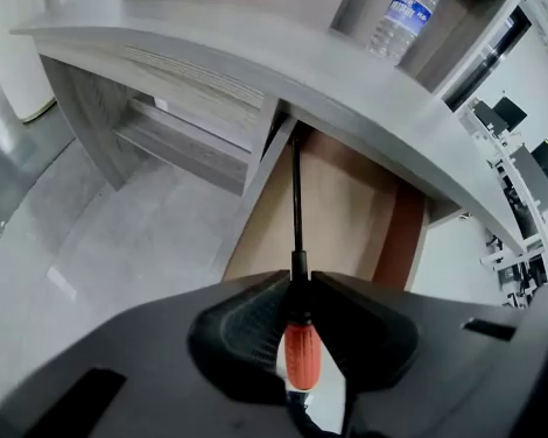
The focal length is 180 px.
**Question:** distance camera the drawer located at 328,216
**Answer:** about 19.8 cm

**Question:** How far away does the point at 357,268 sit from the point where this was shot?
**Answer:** about 20.4 cm

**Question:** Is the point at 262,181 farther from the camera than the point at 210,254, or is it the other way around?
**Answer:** the point at 210,254

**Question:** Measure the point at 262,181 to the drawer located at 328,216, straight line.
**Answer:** about 10.0 cm

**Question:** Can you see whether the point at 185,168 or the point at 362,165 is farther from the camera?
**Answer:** the point at 185,168

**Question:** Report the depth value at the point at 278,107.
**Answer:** about 11.5 cm

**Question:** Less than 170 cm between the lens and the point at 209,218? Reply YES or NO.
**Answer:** YES

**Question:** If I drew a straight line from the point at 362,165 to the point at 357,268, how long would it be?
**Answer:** about 13.2 cm

